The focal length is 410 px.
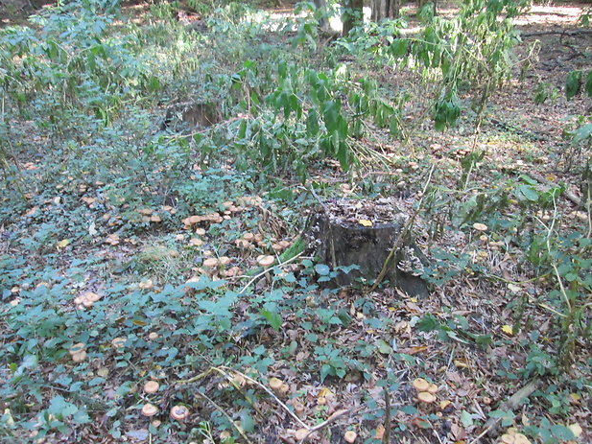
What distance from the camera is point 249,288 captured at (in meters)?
2.88

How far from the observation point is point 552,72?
7.16m

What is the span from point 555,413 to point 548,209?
1876 millimetres

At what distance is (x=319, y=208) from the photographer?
314 centimetres

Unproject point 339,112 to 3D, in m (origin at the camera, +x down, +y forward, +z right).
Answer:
(-0.82, 3.09, 0.32)

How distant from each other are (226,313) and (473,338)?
5.14 feet

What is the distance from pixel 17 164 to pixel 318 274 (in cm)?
364

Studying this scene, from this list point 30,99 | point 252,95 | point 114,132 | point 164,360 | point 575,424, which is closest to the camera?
point 575,424

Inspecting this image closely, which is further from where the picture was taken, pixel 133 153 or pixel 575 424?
pixel 133 153

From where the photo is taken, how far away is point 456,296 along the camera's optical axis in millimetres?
2958

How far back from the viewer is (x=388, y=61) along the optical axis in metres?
6.19

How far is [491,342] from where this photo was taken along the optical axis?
8.31ft

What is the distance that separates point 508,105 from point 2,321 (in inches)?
261

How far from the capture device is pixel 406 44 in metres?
3.50

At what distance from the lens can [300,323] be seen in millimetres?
2691

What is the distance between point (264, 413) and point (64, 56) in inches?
164

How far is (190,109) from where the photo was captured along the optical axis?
555 centimetres

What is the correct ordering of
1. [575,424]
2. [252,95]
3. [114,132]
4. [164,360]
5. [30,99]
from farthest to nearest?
[30,99] → [114,132] → [252,95] → [164,360] → [575,424]

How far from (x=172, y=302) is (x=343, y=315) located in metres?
1.05

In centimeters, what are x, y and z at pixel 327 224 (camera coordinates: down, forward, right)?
(2, 292, 22)

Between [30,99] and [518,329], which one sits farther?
[30,99]

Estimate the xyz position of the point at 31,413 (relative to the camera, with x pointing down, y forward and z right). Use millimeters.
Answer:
(988, 2131, -1363)

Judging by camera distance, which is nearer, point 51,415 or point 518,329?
point 51,415
